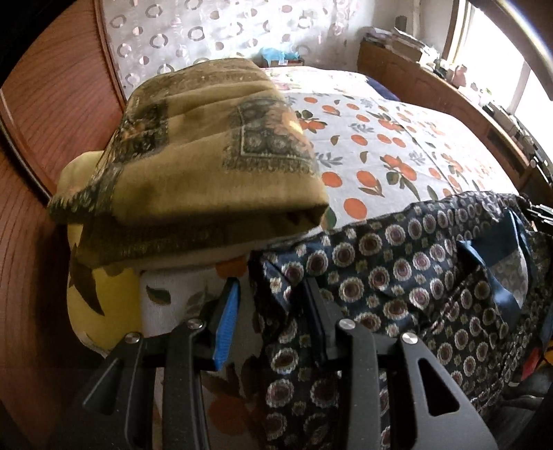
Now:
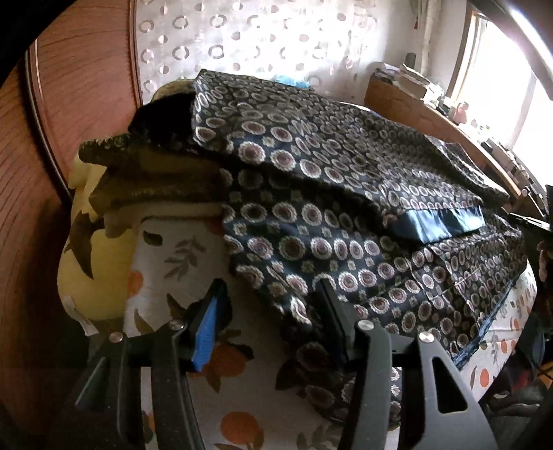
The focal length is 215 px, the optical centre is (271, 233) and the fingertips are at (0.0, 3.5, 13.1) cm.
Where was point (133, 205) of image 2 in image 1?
[126, 260]
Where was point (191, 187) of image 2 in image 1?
[191, 235]
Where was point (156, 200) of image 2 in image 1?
[151, 254]
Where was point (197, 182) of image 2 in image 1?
[197, 229]
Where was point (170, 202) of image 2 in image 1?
[169, 254]
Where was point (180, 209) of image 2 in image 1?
[182, 260]
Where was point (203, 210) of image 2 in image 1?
[209, 257]
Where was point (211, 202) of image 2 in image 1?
[216, 248]
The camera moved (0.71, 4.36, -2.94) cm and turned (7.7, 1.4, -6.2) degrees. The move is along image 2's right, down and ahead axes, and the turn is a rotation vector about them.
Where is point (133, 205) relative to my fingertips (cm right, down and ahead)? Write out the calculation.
Match in image 1: (126, 260)
Lens distortion: too large to triangulate
Estimated depth ≈ 14.0 cm
Right of the camera ≈ -10.6 cm
Down from the camera ≈ -2.1 cm
Offset = (right, down, depth) - fingertips = (-10.6, -2.1, 14.0) - (0.0, 3.5, 13.1) = (-10.6, -5.6, 0.9) cm
Between the fingers? no
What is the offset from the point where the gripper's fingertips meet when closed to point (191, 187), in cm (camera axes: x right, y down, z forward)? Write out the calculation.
Match in image 1: (191, 235)
Lens distortion: small
Corrected for the turn = (191, 235) rotated by (-7.7, -1.4, 6.2) degrees = (183, 255)
Disparity in y = 255 - 187 = 68 px
Pixels from centre = 255 - 233 = 22 px
Depth = (focal length × move down - pixels from centre × move ahead) / disparity = (215 × 4.36 - 22 × (-2.94)) / 68 = (937.4 - (-64.68)) / 68 = 1002.08 / 68 = 14.7 cm
Right of the camera ≈ -5.9 cm
Down from the camera ≈ -3.4 cm
Offset = (right, down, depth) - fingertips = (-5.9, -3.4, 14.7) - (0.0, 3.5, 13.1) = (-5.9, -6.9, 1.6) cm
Between the fingers? no
